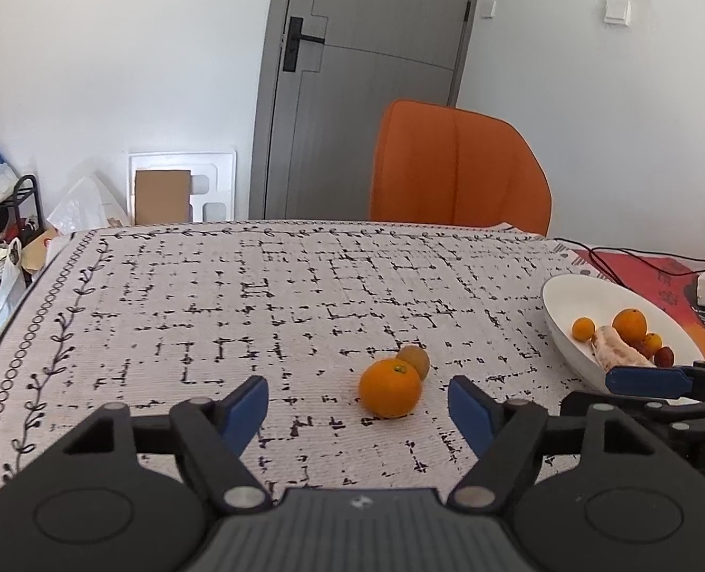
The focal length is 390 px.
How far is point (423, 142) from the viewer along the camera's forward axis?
0.74 m

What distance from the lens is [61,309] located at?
10.56 inches

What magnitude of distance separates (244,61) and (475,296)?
1.43 metres

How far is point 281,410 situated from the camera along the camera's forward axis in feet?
0.75

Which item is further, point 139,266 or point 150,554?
point 139,266

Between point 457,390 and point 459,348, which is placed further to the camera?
point 459,348

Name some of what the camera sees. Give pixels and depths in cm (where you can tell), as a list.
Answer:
- orange chair (456, 169): 82.4 cm
- plate (569, 301): 36.7 cm
- small brown fruit (414, 361)

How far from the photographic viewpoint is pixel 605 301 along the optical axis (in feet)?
1.24

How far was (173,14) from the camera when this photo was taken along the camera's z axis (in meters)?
1.14

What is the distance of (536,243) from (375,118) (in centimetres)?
126.9

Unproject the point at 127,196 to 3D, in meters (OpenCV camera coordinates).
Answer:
(-0.950, -0.379, 1.430)

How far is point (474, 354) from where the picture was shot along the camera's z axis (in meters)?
0.31

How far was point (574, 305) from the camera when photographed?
0.37 meters

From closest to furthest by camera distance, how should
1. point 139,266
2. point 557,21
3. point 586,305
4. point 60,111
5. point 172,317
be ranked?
1. point 172,317
2. point 139,266
3. point 586,305
4. point 557,21
5. point 60,111

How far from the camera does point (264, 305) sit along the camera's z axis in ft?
1.06

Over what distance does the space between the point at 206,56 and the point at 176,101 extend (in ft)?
0.72

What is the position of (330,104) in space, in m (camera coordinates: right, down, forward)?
(-0.094, -0.763, 1.527)

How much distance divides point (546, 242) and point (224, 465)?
0.61 meters
